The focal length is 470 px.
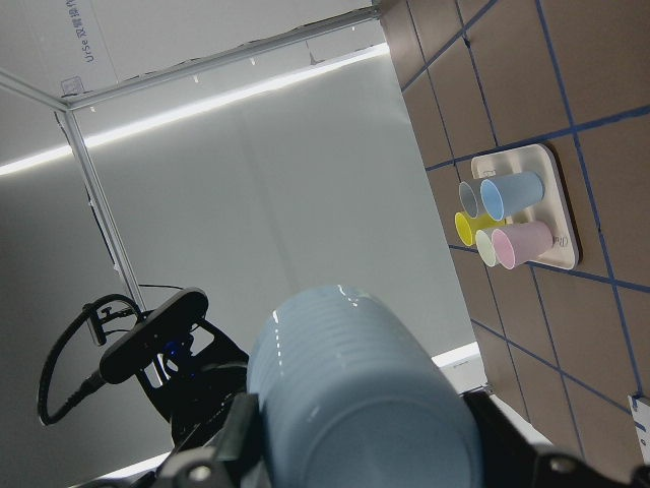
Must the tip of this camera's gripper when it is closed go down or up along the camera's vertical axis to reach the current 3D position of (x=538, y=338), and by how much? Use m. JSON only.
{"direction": "down", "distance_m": 0.147}

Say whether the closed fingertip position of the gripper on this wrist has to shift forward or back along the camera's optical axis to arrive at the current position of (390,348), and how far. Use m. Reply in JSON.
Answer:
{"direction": "back", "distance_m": 0.023}

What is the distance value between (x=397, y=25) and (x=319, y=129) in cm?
125.8

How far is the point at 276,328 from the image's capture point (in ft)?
0.556

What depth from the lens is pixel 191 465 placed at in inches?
4.28

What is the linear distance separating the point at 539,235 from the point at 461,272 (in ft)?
1.870

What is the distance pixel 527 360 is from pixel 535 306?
7.76 inches

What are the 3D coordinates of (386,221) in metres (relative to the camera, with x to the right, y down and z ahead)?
(0.320, -0.124, 2.554)

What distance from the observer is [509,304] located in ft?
3.677

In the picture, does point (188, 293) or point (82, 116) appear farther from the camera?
point (82, 116)

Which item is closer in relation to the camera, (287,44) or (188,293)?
(188,293)

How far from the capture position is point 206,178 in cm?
247.8

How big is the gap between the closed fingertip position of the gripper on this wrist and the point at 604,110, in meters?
0.620

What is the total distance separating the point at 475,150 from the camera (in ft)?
3.383

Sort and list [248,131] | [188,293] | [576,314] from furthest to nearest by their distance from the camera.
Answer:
1. [248,131]
2. [576,314]
3. [188,293]

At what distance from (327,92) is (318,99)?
0.195 feet

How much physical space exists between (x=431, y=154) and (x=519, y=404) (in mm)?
719

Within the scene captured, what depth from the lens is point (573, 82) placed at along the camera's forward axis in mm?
657

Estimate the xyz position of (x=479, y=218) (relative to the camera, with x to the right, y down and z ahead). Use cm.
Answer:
(30.3, -5.2, 93.8)

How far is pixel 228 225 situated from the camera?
2.517 meters

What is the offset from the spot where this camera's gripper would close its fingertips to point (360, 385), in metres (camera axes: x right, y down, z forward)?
(-0.003, -0.021, -0.038)

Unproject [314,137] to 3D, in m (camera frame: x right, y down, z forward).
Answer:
(-0.067, -0.557, 2.476)

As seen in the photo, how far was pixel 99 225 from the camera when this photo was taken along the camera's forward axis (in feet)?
4.356

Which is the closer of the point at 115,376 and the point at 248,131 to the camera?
the point at 115,376

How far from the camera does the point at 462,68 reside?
96.3cm

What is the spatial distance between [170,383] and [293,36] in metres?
1.236

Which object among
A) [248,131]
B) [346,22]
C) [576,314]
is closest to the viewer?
[576,314]
